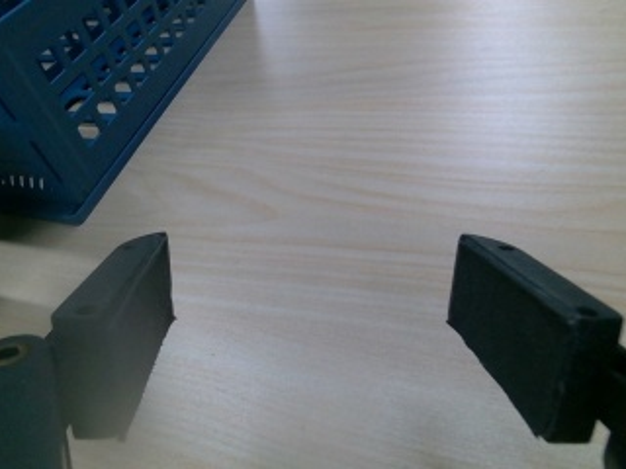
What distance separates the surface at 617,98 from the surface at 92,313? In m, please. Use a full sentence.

The segment joining the surface at 617,98 and the surface at 92,313 has a length of 0.255 metres.

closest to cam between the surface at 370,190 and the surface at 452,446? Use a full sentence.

Comparing the surface at 370,190 with the surface at 452,446, the nearer to the camera is the surface at 452,446.

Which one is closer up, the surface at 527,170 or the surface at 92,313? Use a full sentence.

Measured from the camera, the closer of the surface at 527,170 and the surface at 92,313 is the surface at 92,313.

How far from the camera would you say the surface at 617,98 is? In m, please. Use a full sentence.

In camera coordinates, the surface at 617,98 has a depth of 0.222 metres.

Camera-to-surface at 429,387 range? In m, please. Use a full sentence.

The estimated depth of the surface at 429,387 from the camera is 0.141 metres.

